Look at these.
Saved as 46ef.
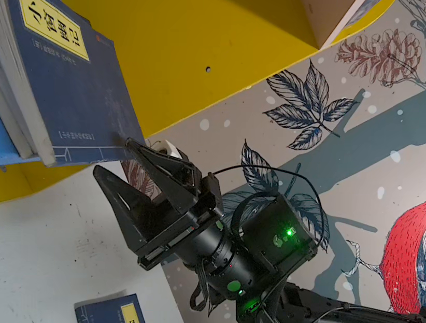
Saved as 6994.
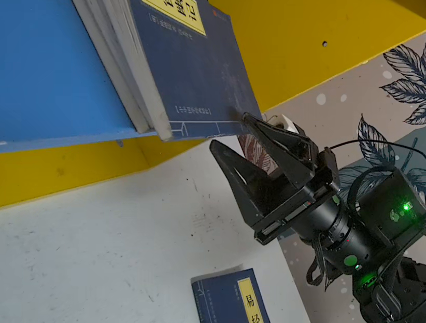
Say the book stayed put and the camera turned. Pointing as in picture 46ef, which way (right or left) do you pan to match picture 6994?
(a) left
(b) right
a
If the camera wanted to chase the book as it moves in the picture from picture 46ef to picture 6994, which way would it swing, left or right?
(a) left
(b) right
b
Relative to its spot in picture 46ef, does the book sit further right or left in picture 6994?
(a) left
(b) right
b
